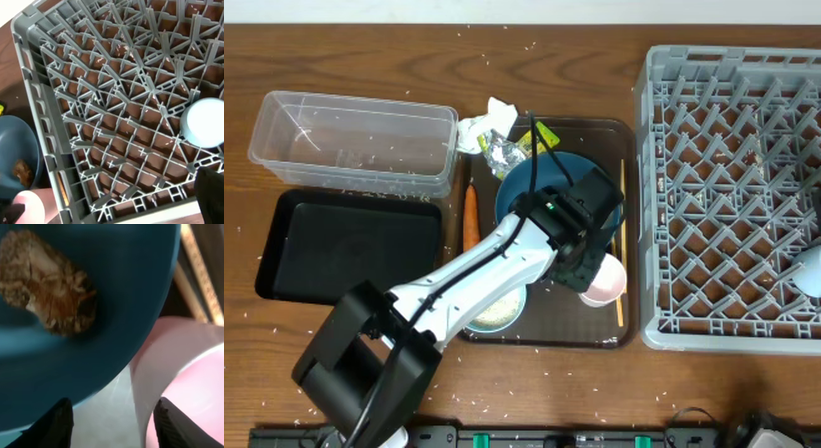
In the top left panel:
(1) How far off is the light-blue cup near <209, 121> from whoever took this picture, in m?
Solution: Looks like 0.273 metres.
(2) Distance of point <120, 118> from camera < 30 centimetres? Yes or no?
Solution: no
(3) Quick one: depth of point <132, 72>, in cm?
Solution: Depth: 41.7 centimetres.
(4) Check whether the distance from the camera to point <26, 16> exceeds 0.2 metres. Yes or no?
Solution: yes
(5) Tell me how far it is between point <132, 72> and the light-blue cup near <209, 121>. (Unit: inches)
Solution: I'd say 7.5 inches.
